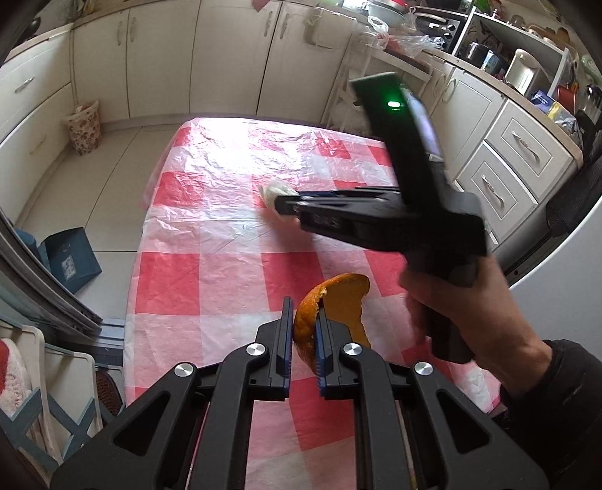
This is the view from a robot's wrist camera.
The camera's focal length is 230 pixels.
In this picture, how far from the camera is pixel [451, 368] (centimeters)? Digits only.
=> 18.2
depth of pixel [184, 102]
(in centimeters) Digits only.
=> 95.5
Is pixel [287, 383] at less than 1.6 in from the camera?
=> No
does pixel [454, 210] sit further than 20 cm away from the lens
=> No
